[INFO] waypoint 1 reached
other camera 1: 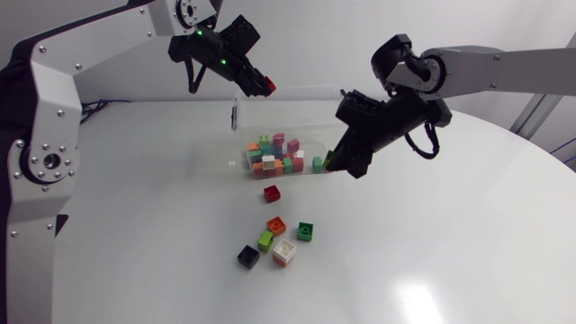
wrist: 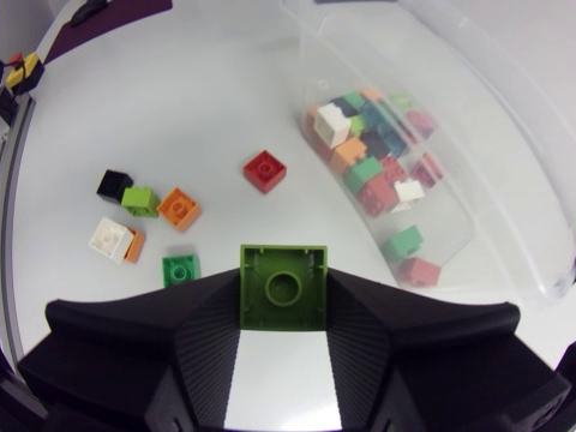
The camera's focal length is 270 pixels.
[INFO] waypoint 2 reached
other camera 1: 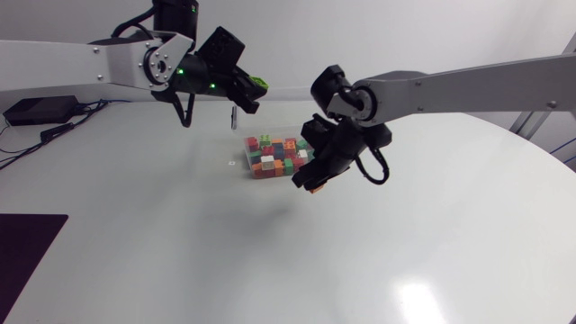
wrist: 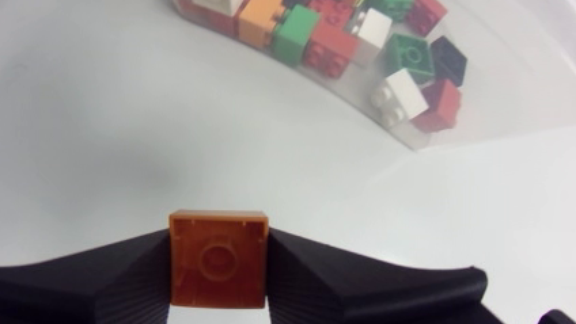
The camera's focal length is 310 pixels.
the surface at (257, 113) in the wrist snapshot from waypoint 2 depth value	8.4 in
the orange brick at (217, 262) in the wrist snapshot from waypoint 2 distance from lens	3.3 in
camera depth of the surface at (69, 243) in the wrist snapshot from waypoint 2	6.9 in
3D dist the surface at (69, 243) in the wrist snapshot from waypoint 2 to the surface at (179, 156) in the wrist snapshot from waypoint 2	4.1 in
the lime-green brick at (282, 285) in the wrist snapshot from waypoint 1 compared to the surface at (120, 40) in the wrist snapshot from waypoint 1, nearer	the lime-green brick at (282, 285) in the wrist snapshot from waypoint 1
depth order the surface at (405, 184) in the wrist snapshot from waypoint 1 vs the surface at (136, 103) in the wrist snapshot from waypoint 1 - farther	the surface at (136, 103) in the wrist snapshot from waypoint 1
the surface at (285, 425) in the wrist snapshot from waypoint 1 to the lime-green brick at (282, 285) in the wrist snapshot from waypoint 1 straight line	7.8 in
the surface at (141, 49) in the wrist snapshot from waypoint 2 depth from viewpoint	8.2 in
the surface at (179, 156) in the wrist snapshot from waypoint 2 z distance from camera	7.8 in
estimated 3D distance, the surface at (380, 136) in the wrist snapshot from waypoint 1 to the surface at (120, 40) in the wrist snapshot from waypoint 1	21.4 in
